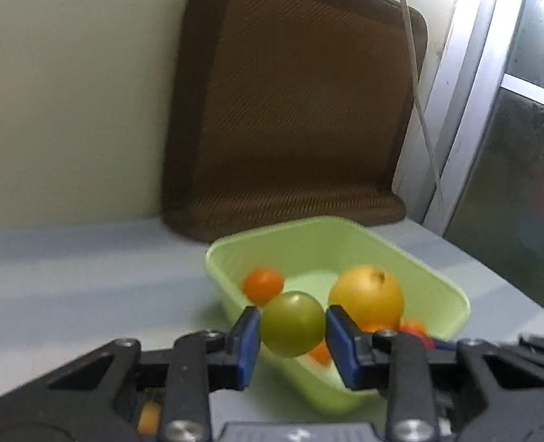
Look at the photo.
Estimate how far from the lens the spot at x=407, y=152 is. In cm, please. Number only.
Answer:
62.7
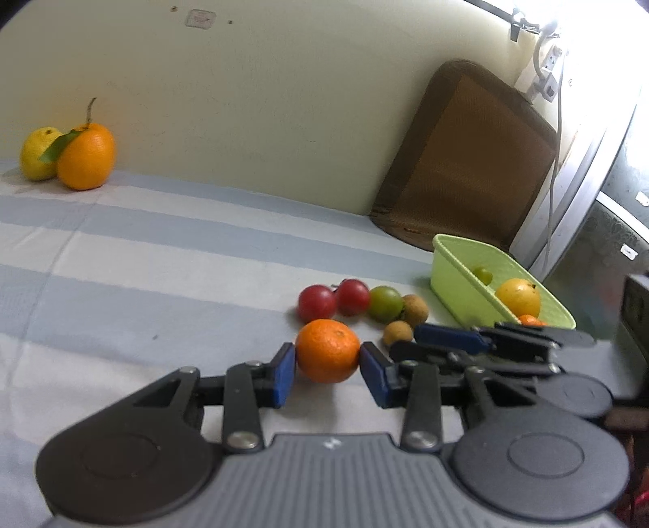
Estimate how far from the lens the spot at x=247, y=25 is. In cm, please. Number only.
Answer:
25.6
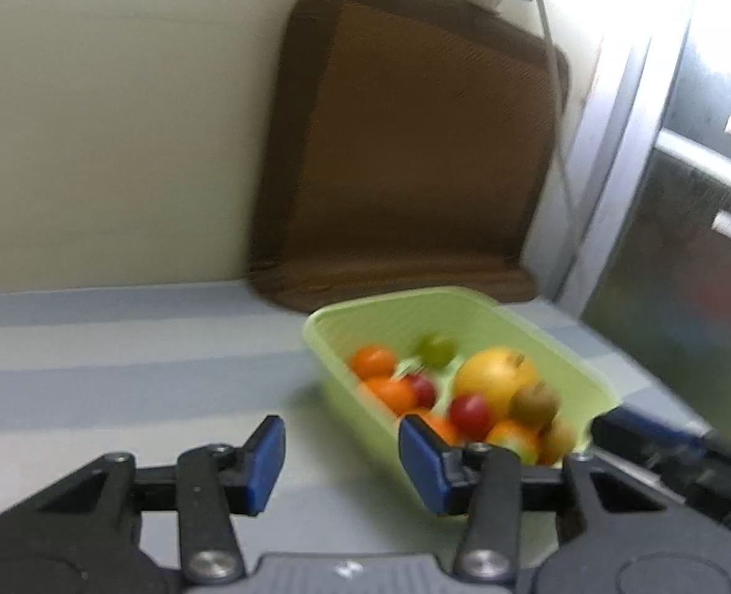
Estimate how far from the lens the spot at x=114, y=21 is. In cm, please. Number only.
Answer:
26.8
